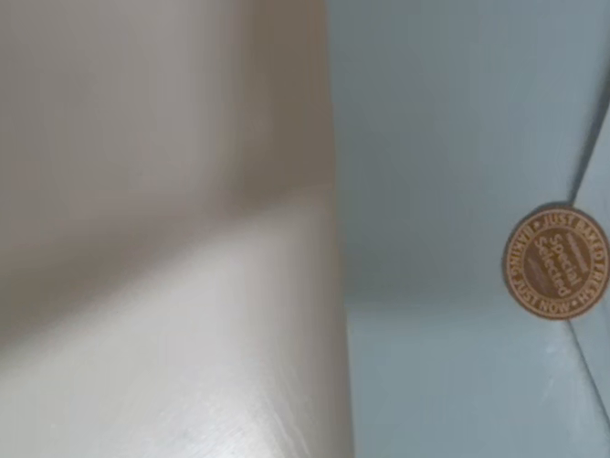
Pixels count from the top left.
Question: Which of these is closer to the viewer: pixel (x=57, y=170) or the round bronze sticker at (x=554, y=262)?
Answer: The round bronze sticker at (x=554, y=262)

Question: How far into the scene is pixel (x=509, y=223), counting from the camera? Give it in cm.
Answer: About 13.4 centimeters

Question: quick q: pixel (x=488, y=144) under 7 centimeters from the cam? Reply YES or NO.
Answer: NO

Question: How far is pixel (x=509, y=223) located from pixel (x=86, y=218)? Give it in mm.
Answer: About 100 millimeters

